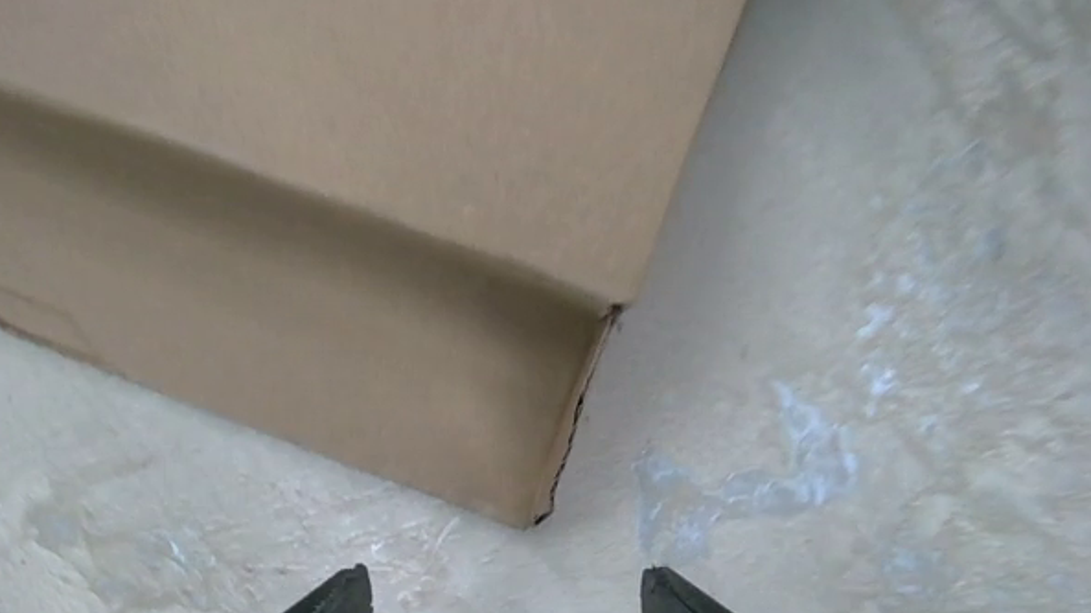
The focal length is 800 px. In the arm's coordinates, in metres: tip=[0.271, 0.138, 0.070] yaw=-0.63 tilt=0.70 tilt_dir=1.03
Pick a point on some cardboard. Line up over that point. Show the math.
Cardboard: at (287, 183)
Where the gripper would land: (526, 495)
Gap right in the image ≈ -0.038 m
Gap up in the image ≈ 0.068 m
Image right, in the arm's axes = (cos(yaw), sin(yaw)) = (cos(-0.63), sin(-0.63)) = (0.808, -0.589)
Image up, in the arm's axes = (-sin(yaw), cos(yaw)) = (0.589, 0.808)
Move = gap right × image right + gap up × image up = -0.038 × (0.808, -0.589) + 0.068 × (0.589, 0.808) = (0.009, 0.077) m
Goal = tip + move = (0.271, 0.138) + (0.009, 0.077) = (0.280, 0.215) m
Length of the move = √(0.009² + 0.077²) = 0.078 m
Already lined up (within 0.02 m)? 0.078 ≥ 0.02, so no
